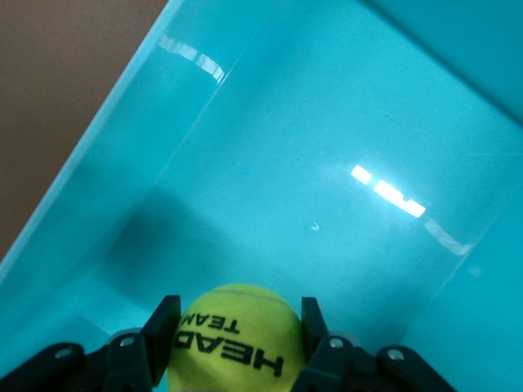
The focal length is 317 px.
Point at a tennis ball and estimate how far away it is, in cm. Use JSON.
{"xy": [237, 340], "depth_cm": 12.1}
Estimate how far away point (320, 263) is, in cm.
23.5
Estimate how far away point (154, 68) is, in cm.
13.1
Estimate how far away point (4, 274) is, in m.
0.132
